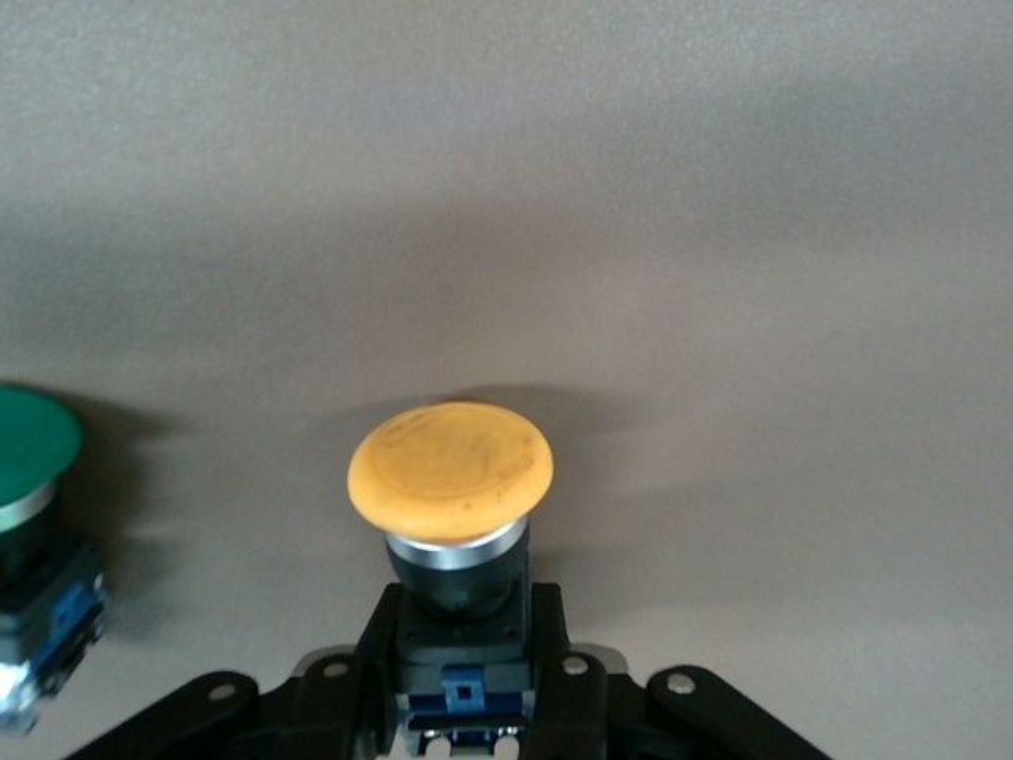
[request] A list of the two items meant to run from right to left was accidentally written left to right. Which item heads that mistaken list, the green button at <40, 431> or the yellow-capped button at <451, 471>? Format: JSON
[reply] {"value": "the green button"}
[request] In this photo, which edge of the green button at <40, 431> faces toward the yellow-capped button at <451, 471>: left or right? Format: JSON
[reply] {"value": "right"}
